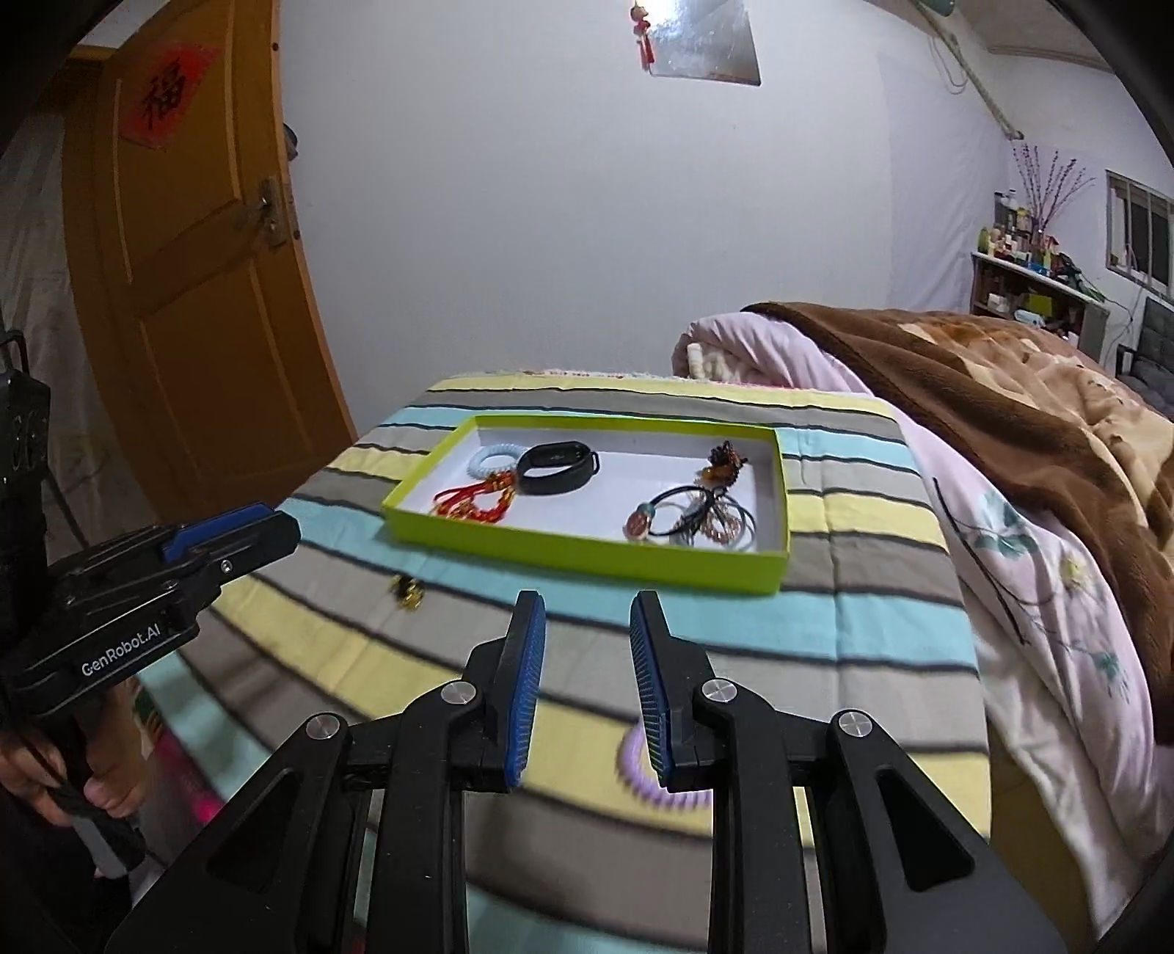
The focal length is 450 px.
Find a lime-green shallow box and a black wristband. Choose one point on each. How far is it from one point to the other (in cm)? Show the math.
Lime-green shallow box: pixel (646, 455), depth ≈ 38.7 cm
Black wristband: pixel (577, 459), depth ≈ 38.4 cm
Gap in the image plane ≈ 6.0 cm
Depth gap = 38.7 - 38.4 = 0.3 cm
Straight-line distance = sqrt(gap in the image plane^2 + depth gap^2) = sqrt(6.0^2 + 0.3^2) = 6.0 cm
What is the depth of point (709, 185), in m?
1.152
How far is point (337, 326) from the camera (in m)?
1.228
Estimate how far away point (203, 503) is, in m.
1.162
